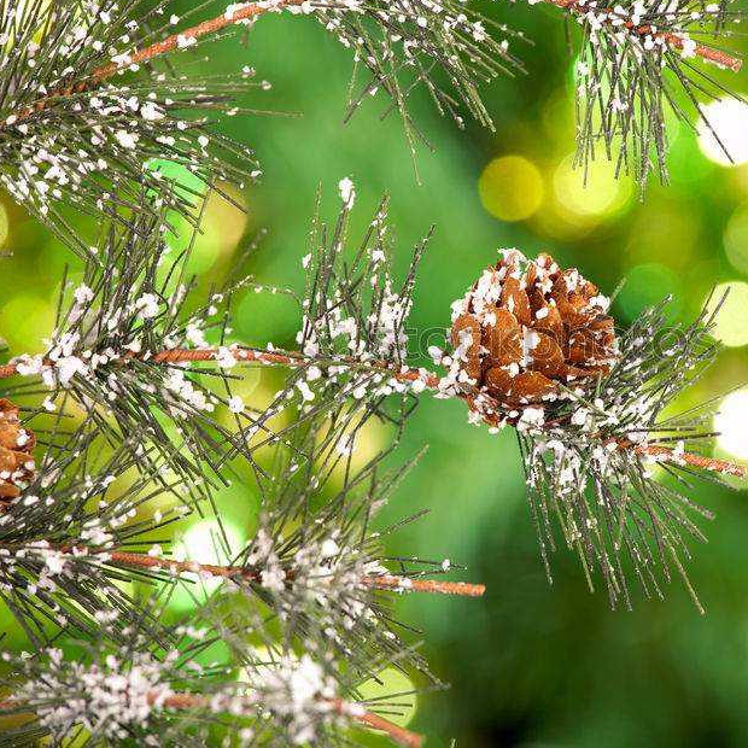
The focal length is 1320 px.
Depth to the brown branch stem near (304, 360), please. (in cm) approximately 34.9 centimetres
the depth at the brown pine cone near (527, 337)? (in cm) approximately 34.3 centimetres
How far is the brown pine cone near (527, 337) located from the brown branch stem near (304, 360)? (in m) approximately 0.060 metres
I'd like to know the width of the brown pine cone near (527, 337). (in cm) approximately 4.5 centimetres
